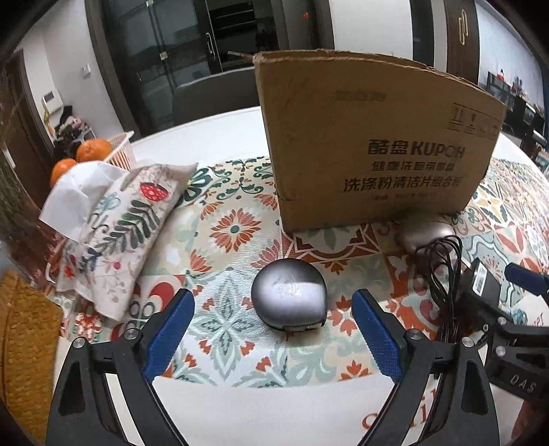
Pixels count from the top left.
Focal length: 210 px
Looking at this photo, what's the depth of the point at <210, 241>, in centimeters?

20.9 centimeters.

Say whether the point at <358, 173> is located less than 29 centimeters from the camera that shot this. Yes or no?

Yes.

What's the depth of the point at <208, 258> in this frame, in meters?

0.195 meters.

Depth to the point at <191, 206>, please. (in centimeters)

25.1 centimeters.

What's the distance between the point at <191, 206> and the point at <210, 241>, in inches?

2.8 inches.

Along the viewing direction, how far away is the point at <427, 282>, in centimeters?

14.3 centimeters.

